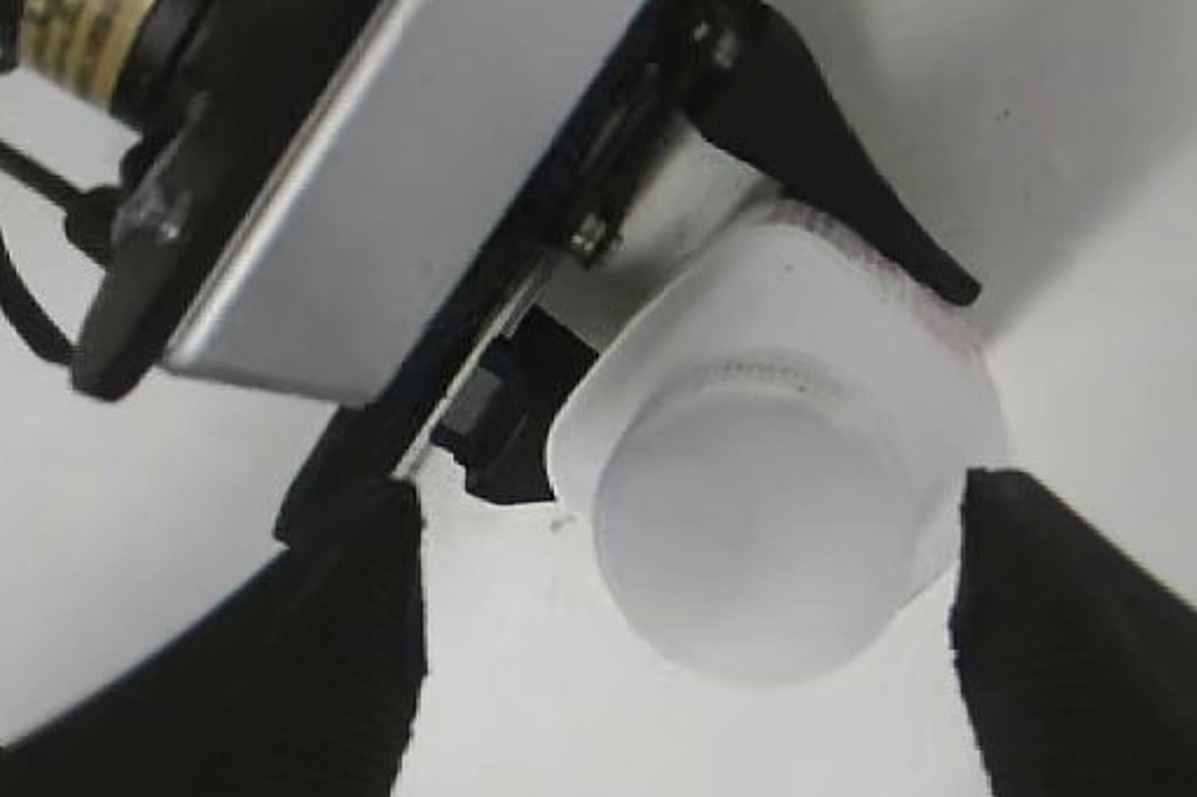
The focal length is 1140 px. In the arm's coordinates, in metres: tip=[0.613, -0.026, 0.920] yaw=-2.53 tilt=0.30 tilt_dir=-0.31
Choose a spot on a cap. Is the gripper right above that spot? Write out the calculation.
Cap: pixel (760, 538)
Where the gripper would land: (715, 515)
Gap right in the image: about 0.005 m
Gap up in the image: about -0.003 m
Image right, in the arm's axes = (cos(yaw), sin(yaw)) = (cos(-2.53), sin(-2.53)) = (-0.819, -0.574)
Image up, in the arm's axes = (-sin(yaw), cos(yaw)) = (0.574, -0.819)
Move = gap right * image right + gap up * image up = 0.005 * (-0.819, -0.574) + (-0.003) * (0.574, -0.819) = (-0.006, 0.000) m
Target = tip + move = (0.613, -0.026) + (-0.006, 0.000) = (0.607, -0.026) m
Length of the move = sqrt((-0.006)^2 + 0.000^2) = 0.006 m
Lined up (within 0.02 m)? 0.006 < 0.02, so yes
